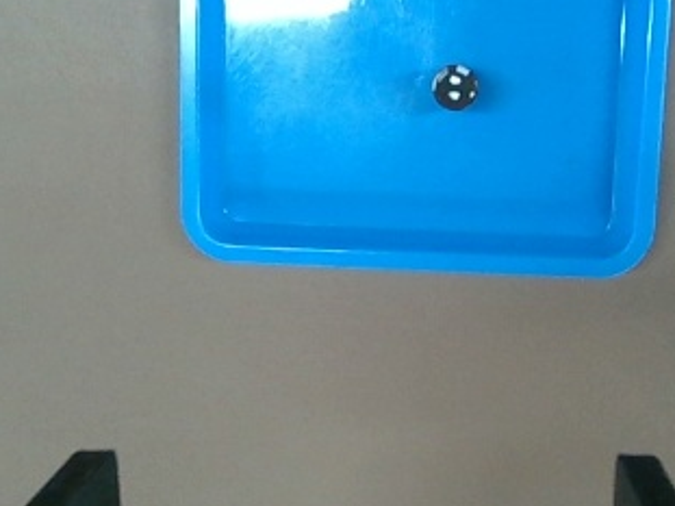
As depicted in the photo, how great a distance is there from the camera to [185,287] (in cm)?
65.3

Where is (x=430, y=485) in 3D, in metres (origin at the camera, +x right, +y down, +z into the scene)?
(0.074, 0.179, 0.665)

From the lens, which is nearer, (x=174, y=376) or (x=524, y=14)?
(x=524, y=14)

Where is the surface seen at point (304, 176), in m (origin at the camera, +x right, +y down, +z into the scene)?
(-0.023, -0.057, 0.622)

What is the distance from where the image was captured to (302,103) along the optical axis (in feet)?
2.000

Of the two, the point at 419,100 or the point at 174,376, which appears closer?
the point at 419,100

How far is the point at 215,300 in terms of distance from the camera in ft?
2.141

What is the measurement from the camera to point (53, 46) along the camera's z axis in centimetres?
62.4

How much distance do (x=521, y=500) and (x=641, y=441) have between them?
0.103m

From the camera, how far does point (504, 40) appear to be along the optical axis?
582mm

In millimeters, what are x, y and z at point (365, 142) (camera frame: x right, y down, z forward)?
(21, -81, 610)

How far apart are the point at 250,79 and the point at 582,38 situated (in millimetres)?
240

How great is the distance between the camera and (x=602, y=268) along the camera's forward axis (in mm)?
581

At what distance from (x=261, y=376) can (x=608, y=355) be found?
264 millimetres

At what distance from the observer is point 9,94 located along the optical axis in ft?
2.087

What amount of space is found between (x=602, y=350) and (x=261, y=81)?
32.2 cm

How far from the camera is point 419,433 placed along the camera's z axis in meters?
0.656

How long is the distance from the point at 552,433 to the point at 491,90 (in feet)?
0.871

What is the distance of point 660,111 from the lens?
55.6 cm

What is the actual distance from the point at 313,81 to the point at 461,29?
11.2 cm

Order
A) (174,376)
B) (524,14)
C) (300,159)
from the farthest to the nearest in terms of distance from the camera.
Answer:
(174,376) → (300,159) → (524,14)

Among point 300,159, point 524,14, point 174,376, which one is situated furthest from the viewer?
point 174,376

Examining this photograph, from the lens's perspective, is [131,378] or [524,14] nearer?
[524,14]
